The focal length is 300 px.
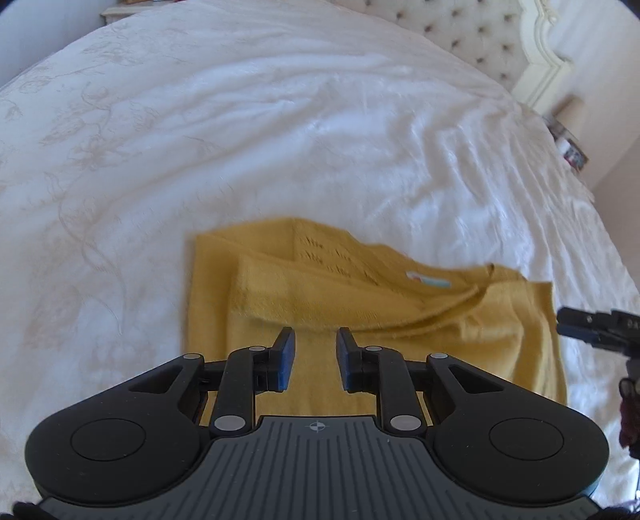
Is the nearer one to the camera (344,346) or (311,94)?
(344,346)

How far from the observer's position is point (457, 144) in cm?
50.7

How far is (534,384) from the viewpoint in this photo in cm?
25.6

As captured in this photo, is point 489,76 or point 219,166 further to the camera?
point 489,76

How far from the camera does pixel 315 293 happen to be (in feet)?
0.760

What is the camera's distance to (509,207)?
0.451 metres

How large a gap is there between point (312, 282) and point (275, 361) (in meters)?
0.138

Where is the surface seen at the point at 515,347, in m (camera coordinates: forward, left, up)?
(0.275, -0.226, -0.091)

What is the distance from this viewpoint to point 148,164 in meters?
0.243

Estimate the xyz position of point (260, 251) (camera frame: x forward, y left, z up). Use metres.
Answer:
(0.228, 0.044, 0.012)

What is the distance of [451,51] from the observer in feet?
3.546

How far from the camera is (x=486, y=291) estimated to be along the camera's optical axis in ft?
0.963

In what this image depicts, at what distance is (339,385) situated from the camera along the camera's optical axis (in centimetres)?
20.3

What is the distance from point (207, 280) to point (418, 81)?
29.34 inches

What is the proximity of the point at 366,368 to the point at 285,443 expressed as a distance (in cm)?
5.1

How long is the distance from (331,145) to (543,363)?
0.380 metres

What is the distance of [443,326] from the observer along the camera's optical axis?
248 millimetres

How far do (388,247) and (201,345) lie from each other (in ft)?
0.609

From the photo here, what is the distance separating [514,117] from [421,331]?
1.119 meters

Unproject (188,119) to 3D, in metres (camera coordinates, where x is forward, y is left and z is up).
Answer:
(0.291, 0.149, 0.172)

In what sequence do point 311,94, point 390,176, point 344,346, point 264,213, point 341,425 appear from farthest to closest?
point 311,94
point 390,176
point 264,213
point 344,346
point 341,425

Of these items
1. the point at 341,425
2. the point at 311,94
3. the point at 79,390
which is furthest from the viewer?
the point at 311,94

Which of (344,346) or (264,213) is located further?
(264,213)
